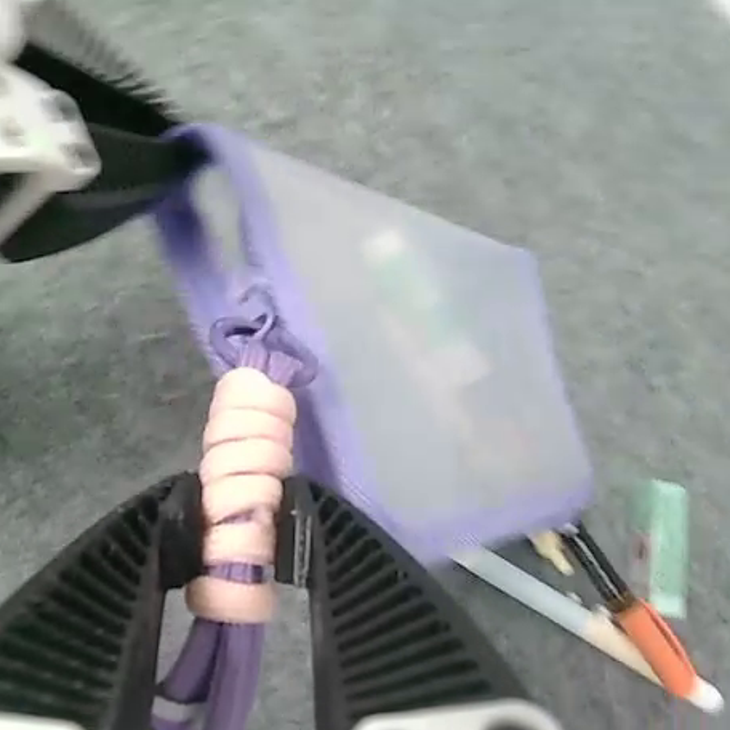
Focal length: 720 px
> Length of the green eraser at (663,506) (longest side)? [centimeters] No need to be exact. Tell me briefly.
About 6 centimetres, I think.
